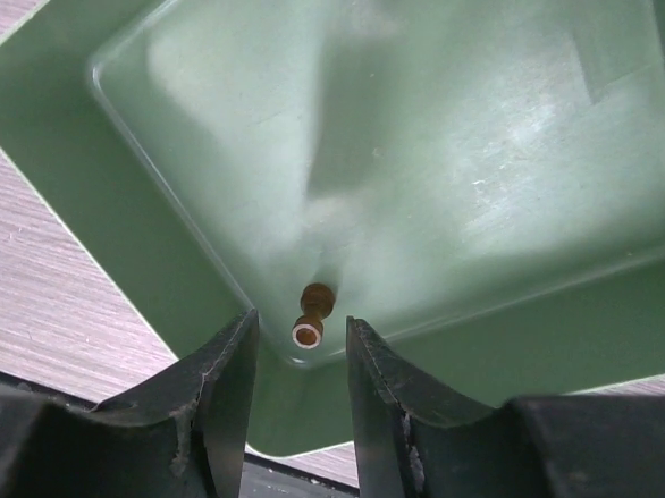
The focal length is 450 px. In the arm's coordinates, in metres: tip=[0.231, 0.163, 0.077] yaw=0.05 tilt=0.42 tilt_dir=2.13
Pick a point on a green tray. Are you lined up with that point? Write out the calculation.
Green tray: pixel (454, 161)
Going straight down, the gripper lands at: (332, 245)
Gap right in the image ≈ 0.048 m
Gap up in the image ≈ 0.043 m
Image right, in the arm's axes = (cos(yaw), sin(yaw)) = (cos(0.05), sin(0.05)) = (0.999, 0.050)
Image up, in the arm's axes = (-sin(yaw), cos(yaw)) = (-0.050, 0.999)
Move = gap right × image right + gap up × image up = 0.048 × (0.999, 0.050) + 0.043 × (-0.050, 0.999) = (0.046, 0.045) m
Target = tip + move = (0.231, 0.163) + (0.046, 0.045) = (0.277, 0.208) m
Length of the move = √(0.046² + 0.045²) = 0.064 m
Lined up (within 0.02 m)? 0.064 ≥ 0.02, so no
